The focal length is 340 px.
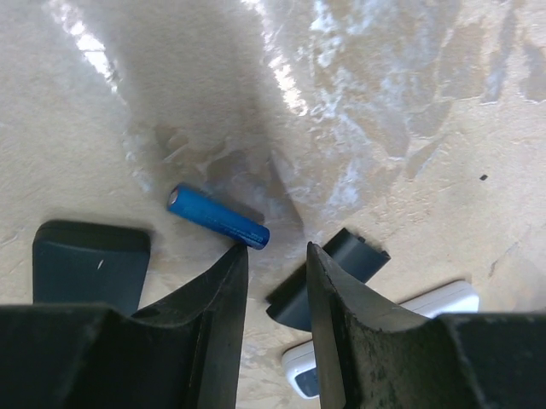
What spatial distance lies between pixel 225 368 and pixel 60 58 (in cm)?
9.5

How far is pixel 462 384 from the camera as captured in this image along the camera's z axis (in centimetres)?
3.0

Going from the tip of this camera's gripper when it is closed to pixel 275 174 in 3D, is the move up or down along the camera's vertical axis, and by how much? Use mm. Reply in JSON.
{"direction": "up", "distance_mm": 32}

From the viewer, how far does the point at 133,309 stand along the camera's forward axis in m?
0.142

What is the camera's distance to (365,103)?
0.397 ft

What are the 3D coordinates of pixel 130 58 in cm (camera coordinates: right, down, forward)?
(-4.2, -4.3, 9.4)

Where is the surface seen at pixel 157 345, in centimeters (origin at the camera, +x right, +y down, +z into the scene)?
(-1.7, 1.9, 4.7)

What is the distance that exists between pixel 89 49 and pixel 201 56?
0.030 metres

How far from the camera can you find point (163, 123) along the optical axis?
0.352ft

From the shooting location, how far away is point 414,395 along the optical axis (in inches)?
1.56

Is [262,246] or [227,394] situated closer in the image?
[227,394]

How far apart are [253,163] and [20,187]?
0.077 meters

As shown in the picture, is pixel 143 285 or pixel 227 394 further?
pixel 143 285

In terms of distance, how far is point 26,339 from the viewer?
3.2 cm

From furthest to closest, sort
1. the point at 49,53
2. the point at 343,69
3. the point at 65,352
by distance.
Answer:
the point at 343,69, the point at 49,53, the point at 65,352

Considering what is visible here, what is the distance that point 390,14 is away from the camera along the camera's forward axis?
10.4cm

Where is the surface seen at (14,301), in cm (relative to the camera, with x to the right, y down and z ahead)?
(-11.0, 3.8, 13.7)

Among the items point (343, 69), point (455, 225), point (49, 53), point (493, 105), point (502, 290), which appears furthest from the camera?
point (502, 290)

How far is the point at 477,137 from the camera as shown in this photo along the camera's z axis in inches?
5.70

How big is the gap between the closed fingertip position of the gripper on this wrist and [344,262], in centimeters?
3.7

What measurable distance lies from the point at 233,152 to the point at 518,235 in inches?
7.29

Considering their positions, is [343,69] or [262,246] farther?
[262,246]

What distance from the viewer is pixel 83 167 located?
0.110 m

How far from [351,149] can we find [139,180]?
8.0cm

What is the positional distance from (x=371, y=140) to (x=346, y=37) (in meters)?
0.041

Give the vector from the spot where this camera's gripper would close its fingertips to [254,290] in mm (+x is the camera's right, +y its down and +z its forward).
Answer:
(-11, 23, 22)

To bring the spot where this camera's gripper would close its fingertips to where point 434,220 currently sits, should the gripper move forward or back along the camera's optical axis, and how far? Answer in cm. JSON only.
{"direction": "forward", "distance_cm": 2.3}
